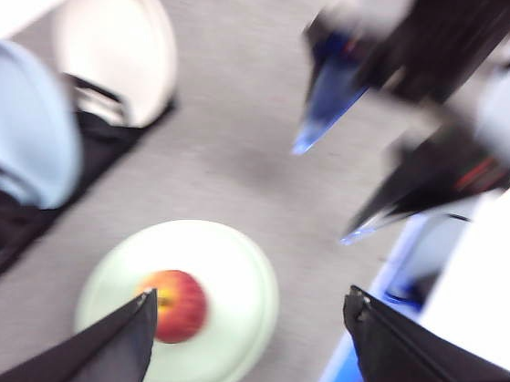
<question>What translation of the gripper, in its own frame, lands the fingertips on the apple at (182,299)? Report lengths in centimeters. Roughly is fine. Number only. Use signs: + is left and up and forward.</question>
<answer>(+7, -15, +24)</answer>
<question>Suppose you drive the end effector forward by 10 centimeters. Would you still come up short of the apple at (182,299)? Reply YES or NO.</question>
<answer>YES</answer>
